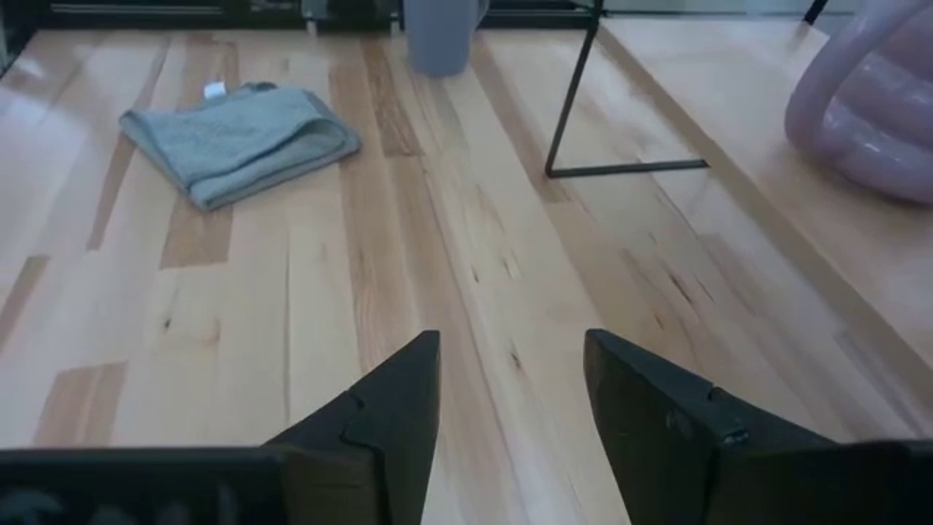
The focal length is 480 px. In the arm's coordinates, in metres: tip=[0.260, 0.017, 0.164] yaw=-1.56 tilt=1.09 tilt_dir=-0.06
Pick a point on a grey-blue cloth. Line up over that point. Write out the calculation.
Grey-blue cloth: at (228, 146)
Going straight down, the gripper lands: below the picture
Gap right in the picture ≈ -0.202 m
Gap up in the picture ≈ 0.298 m
Picture right, in the arm's axes = (cos(yaw), sin(yaw)) = (cos(-1.56), sin(-1.56)) = (0.011, -1.000)
Picture up, in the arm's axes = (-sin(yaw), cos(yaw)) = (1.000, 0.011)
Move = gap right × picture right + gap up × picture up = -0.202 × (0.011, -1.000) + 0.298 × (1.000, 0.011) = (0.296, 0.205) m
Goal = tip + move = (0.260, 0.017) + (0.296, 0.205) = (0.556, 0.222) m
Length of the move = √(0.296² + 0.205²) = 0.360 m
Lined up already (within 0.02 m)? 0.360 ≥ 0.02, so no
